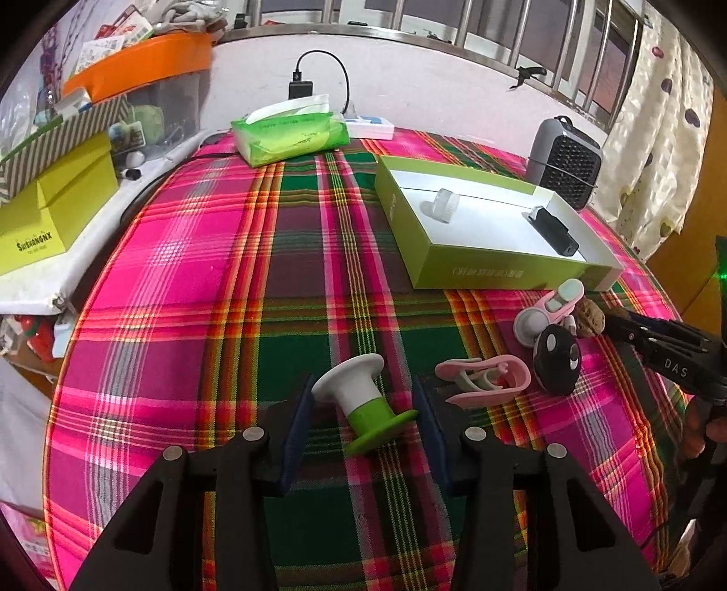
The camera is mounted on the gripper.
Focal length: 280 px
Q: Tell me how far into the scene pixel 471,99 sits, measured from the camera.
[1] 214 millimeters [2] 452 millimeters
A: [2] 452 millimeters
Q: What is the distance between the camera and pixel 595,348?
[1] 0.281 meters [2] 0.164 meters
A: [2] 0.164 meters
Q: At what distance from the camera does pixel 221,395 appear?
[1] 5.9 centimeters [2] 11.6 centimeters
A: [2] 11.6 centimeters
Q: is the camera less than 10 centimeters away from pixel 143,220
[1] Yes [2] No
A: [2] No
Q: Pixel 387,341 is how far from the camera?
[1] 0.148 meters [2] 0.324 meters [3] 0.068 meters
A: [1] 0.148 meters
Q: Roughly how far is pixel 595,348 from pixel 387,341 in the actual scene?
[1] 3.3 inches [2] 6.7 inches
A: [2] 6.7 inches
